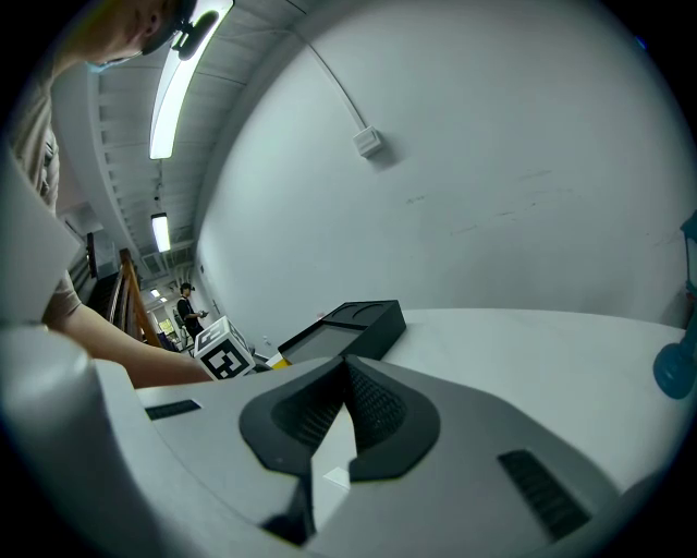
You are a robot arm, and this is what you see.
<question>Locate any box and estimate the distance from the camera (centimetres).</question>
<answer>(x=353, y=326), 36.1 cm</answer>
